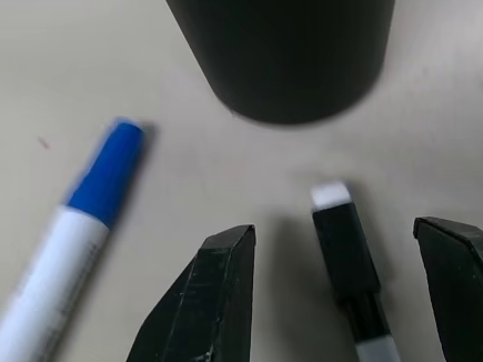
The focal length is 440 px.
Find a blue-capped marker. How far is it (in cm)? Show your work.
Location: (51, 288)
Edges: (22, 280), (76, 306)
Apparent span = sqrt((76 - 22)**2 + (306 - 280)**2) = 60 px
True span ~ 1.5 cm
Depth = focal length * true span / apparent span = 440 * 1.5 / 60 = 11.0 cm
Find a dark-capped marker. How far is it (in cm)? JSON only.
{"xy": [349, 277], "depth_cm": 11.0}
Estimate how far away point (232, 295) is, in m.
0.074
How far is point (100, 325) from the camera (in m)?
0.116
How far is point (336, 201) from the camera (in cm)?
12.1
